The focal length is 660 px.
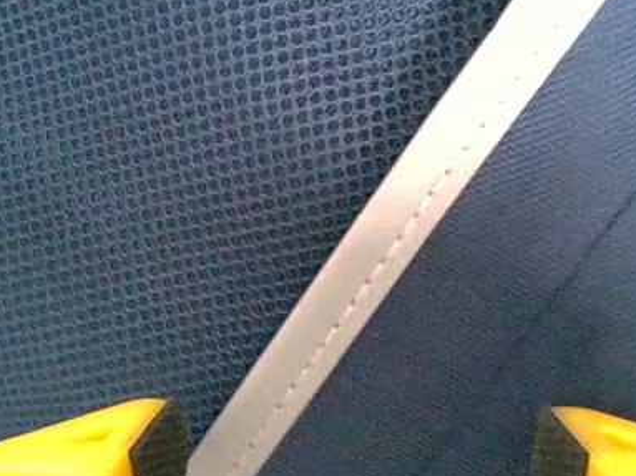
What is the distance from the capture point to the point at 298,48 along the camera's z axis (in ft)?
0.300

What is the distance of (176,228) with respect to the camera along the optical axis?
0.332 feet

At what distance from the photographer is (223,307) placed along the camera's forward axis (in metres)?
0.103

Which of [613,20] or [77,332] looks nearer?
[613,20]

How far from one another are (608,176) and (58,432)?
0.077 metres

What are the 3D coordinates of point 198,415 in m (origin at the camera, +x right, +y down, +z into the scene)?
(-0.019, 0.028, 0.108)

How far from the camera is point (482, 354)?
9.4 centimetres

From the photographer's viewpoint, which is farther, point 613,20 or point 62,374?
point 62,374

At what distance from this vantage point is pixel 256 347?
0.339ft

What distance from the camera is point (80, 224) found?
10.5 cm

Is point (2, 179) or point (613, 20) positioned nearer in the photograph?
point (613, 20)

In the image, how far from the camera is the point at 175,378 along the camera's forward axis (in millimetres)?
107

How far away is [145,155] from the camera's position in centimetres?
10.1

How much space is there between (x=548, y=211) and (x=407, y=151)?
0.069 feet

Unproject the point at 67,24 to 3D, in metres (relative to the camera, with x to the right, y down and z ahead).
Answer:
(-0.038, -0.032, 0.099)

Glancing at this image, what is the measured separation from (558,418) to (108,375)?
0.070 metres

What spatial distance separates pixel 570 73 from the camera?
0.271 feet

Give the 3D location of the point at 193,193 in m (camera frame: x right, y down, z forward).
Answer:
(-0.019, -0.007, 0.100)

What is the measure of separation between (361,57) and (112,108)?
0.039m

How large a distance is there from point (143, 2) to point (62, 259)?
43 mm

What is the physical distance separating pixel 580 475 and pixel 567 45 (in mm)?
53
